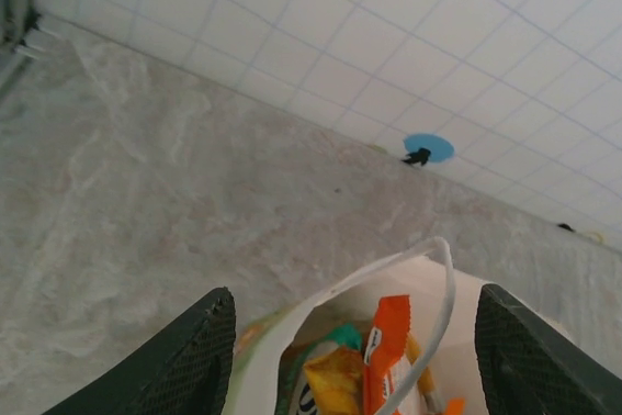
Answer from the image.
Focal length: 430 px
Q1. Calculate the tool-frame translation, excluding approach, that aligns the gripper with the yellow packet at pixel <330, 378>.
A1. Left: 0.5 in / down: 5.4 in

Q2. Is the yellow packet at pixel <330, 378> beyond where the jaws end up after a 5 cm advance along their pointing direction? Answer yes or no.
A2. Yes

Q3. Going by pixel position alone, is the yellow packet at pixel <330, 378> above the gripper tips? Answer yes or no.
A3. No

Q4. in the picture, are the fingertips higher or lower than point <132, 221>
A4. Lower

